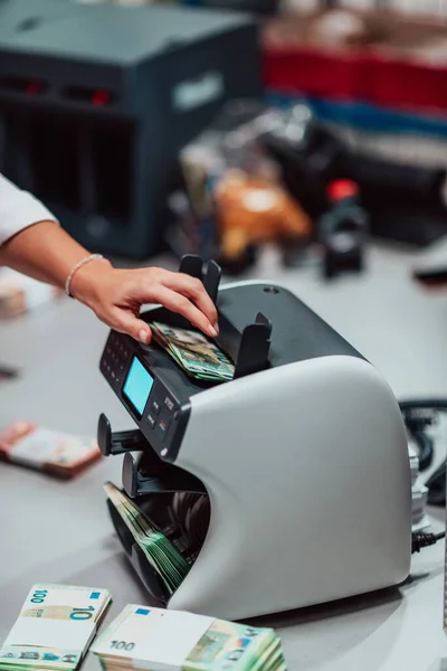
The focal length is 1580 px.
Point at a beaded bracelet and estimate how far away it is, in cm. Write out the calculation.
Location: (76, 268)
Endpoints: (65, 292), (93, 254)
Apparent span = √((93 − 65)² + (292 − 254)²) = 47 px
Actual span ≈ 4.1 cm
Distance from the camera = focal length × actual span ÷ apparent span = 1580 × 4.1 ÷ 47 = 137.8 cm
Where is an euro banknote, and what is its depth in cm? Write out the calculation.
Location: (186, 642)
Endpoints: (98, 638), (282, 651)
Apparent span = √((282 − 98)² + (651 − 638)²) = 184 px
Actual span ≈ 13.3 cm
Distance from the camera = focal length × actual span ÷ apparent span = 1580 × 13.3 ÷ 184 = 114.2 cm
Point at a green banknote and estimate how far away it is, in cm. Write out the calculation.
Location: (150, 540)
Endpoints: (107, 482), (181, 582)
Apparent span = √((181 − 107)² + (582 − 482)²) = 124 px
Actual span ≈ 9.9 cm
Distance from the camera = focal length × actual span ÷ apparent span = 1580 × 9.9 ÷ 124 = 126.1 cm
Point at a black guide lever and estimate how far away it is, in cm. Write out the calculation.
Location: (157, 479)
Endpoints: (123, 474), (202, 484)
Apparent span = √((202 − 123)² + (484 − 474)²) = 80 px
Actual span ≈ 6.3 cm
Distance from the camera = focal length × actual span ÷ apparent span = 1580 × 6.3 ÷ 80 = 124.4 cm
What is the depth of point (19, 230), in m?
1.408
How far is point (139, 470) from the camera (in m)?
1.262
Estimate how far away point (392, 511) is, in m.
1.241
